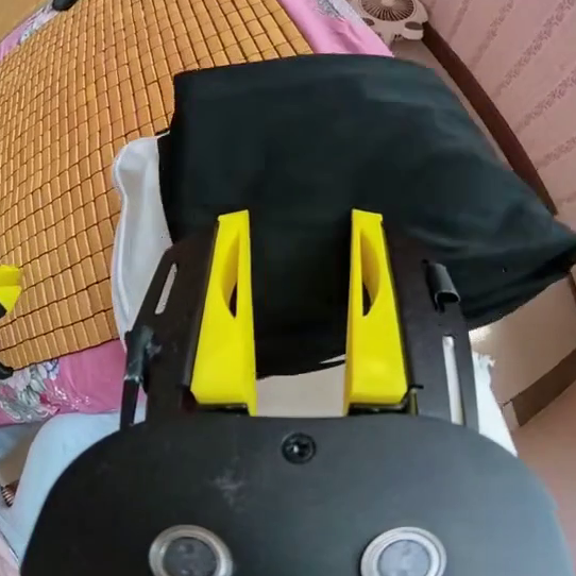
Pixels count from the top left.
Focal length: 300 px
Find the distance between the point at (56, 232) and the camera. Roughly 49.7 centimeters from the viewpoint.
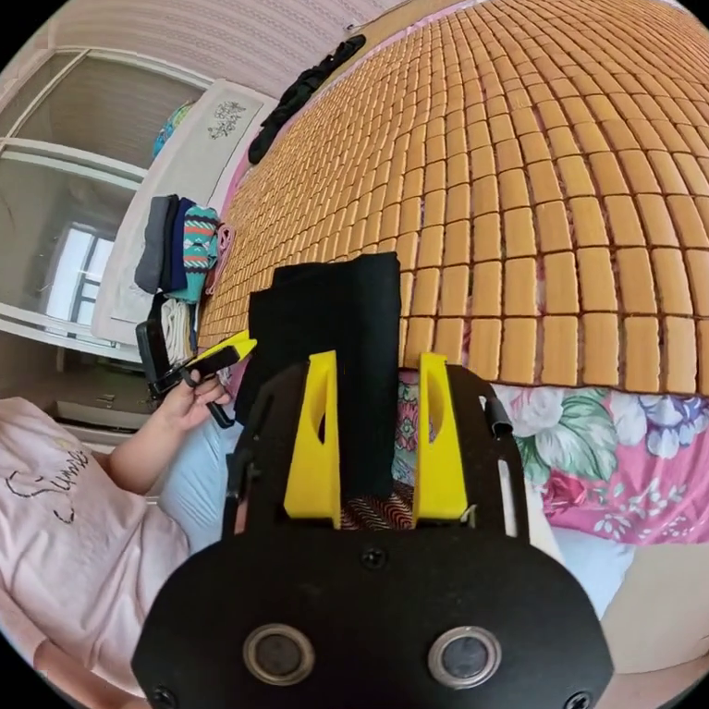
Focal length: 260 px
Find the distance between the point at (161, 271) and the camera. Roughly 86.2 centimeters from the viewpoint.
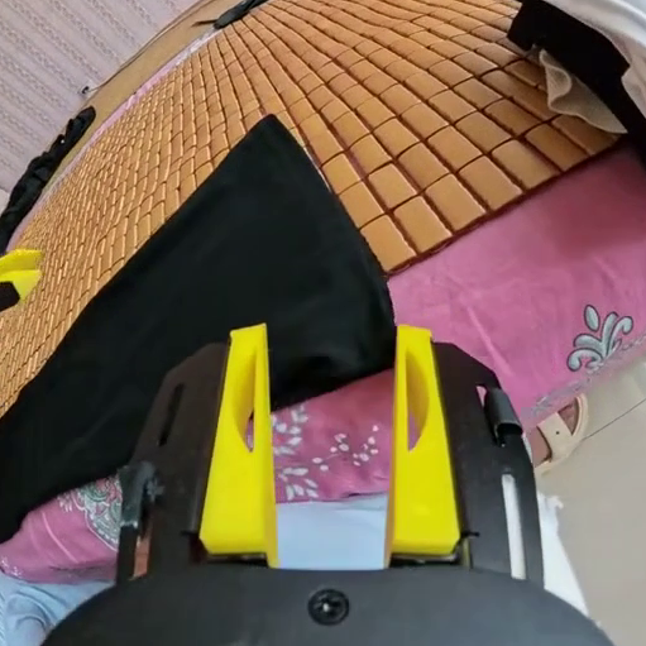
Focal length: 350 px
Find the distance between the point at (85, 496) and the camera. Roughly 26.3 centimeters from the viewpoint.
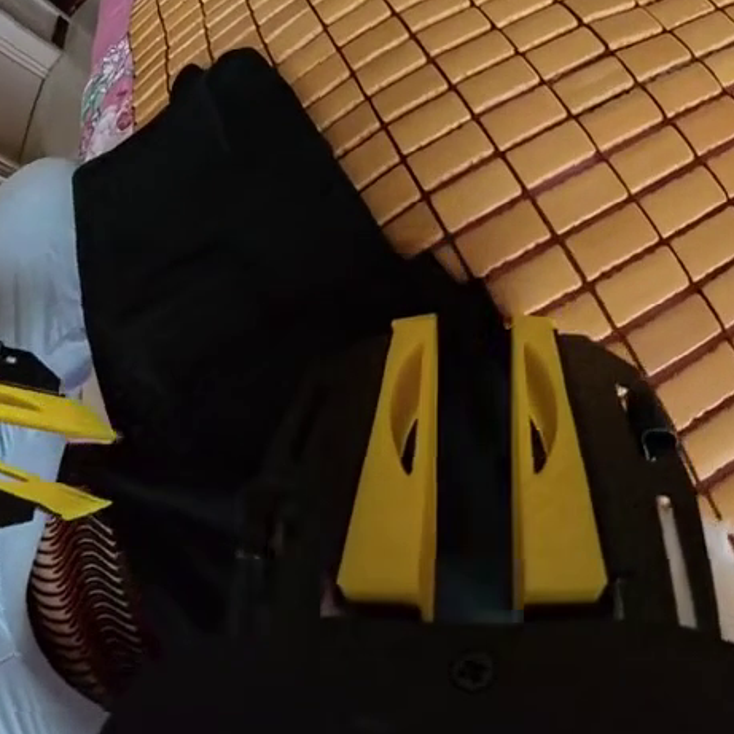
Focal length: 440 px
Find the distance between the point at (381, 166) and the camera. Roughly 23.5 centimeters from the viewpoint.
